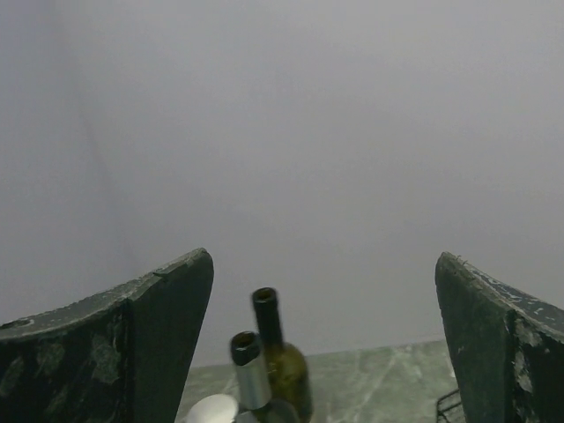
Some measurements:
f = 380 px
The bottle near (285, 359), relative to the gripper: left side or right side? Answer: left
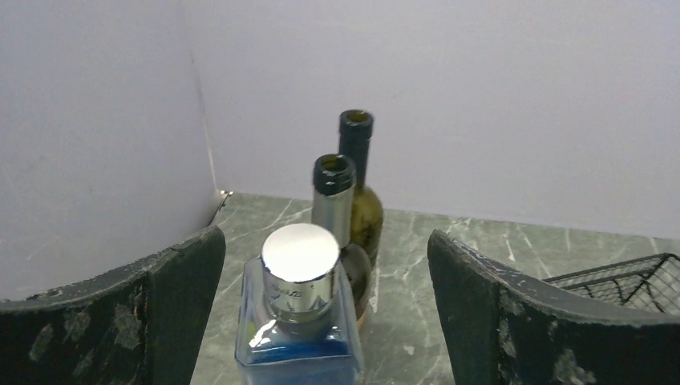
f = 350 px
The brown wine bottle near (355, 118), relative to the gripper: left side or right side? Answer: right
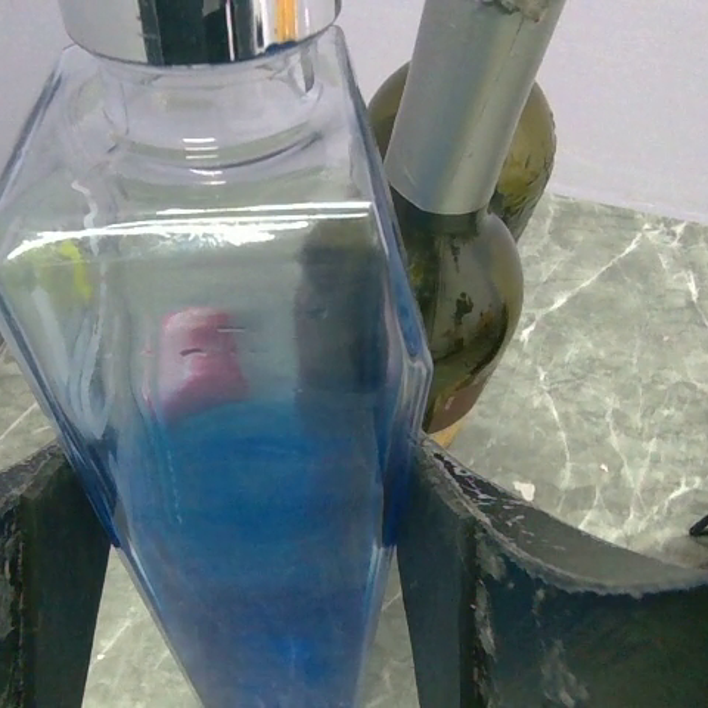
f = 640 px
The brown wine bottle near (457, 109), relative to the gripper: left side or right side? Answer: right
